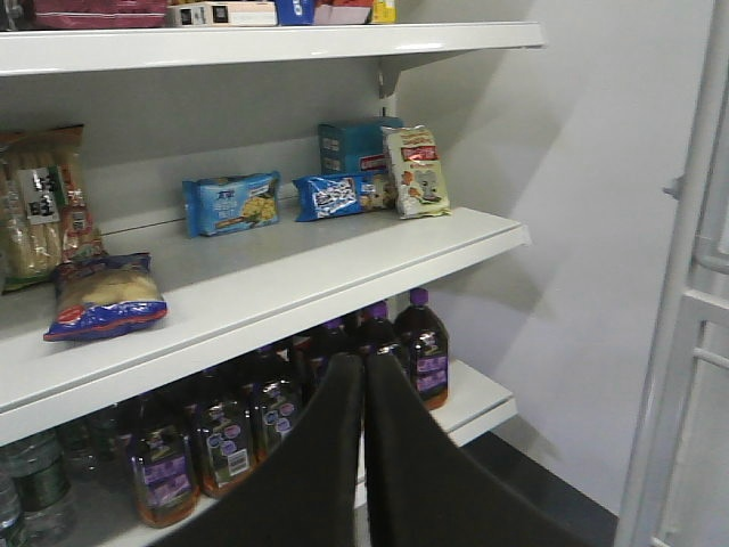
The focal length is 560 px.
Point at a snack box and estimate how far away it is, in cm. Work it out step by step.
Position in the image: (350, 145)
Endpoints: (359, 119), (364, 169)
Span in pixels = √((364 - 359)² + (169 - 119)²) = 50 px
Actual span ≈ 9.0 cm
Depth = focal length · actual span / span in pixels = 560 · 9.0 / 50 = 100.8 cm
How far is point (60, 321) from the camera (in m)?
0.574
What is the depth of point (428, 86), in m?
1.246
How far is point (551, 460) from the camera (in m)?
1.097
